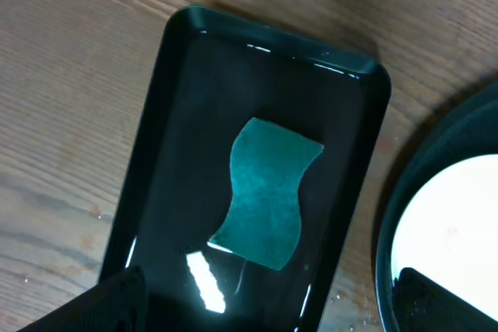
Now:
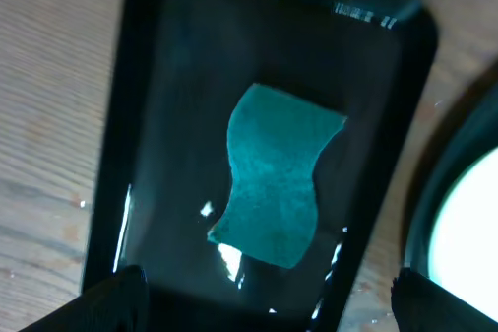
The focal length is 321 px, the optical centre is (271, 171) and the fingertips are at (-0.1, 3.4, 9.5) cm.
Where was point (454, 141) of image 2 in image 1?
[408, 166]
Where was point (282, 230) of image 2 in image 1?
[273, 236]
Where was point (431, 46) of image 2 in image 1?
[386, 92]
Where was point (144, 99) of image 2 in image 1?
[164, 128]
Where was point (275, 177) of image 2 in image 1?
[268, 190]
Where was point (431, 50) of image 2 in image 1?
[386, 95]
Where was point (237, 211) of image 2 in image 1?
[236, 219]
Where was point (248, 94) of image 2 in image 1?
[248, 125]
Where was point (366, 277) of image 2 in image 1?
[343, 285]
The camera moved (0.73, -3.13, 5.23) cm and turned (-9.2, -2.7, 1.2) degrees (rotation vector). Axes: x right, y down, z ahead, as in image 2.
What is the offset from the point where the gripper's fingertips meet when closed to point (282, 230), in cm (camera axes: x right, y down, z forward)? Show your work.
Same point in image 1: (273, 236)
Lens distortion: small
Corrected for the turn = (273, 236) rotated by (9.2, 2.7, -1.2) degrees = (289, 183)
Parallax in y = 183 - 230 = -47 px
Pixels from centre = 183 - 171 = 12 px
Depth = (focal length * move down - pixels from centre * move ahead) / parallax = (321 * (-3.13) - 12 * 5.23) / (-47) = (-1004.73 - 62.76) / (-47) = -1067.49 / (-47) = 22.7 cm
Right of the camera = (x - centre x) * depth / focal length = (282 - 271) * 22.7 / 321 = 0.8 cm
Down from the camera = (y - centre y) * depth / focal length = (230 - 171) * 22.7 / 321 = 4.2 cm
Offset = (right, down, depth) - fingertips = (0.8, 4.2, 22.7) - (-0.1, 3.4, 9.5) = (0.9, 0.8, 13.2) cm
Between the fingers? no
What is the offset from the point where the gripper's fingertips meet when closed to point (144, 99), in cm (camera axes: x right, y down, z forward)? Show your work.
Same point in image 1: (164, 128)
Lens distortion: small
Corrected for the turn = (164, 128) rotated by (9.2, 2.7, -1.2) degrees = (176, 77)
Parallax in x = 176 - 144 = 32 px
Pixels from centre = 176 - 271 = -95 px
Depth = (focal length * move right - pixels from centre * move ahead) / parallax = (321 * 0.73 - (-95) * 5.23) / 32 = (234.33 - (-496.85)) / 32 = 731.18 / 32 = 22.8 cm
Right of the camera = (x - centre x) * depth / focal length = (144 - 271) * 22.8 / 321 = -9.0 cm
Down from the camera = (y - centre y) * depth / focal length = (99 - 171) * 22.8 / 321 = -5.1 cm
Offset = (right, down, depth) - fingertips = (-9.0, -5.1, 22.8) - (-0.1, 3.4, 9.5) = (-8.9, -8.5, 13.3) cm
Between the fingers? no
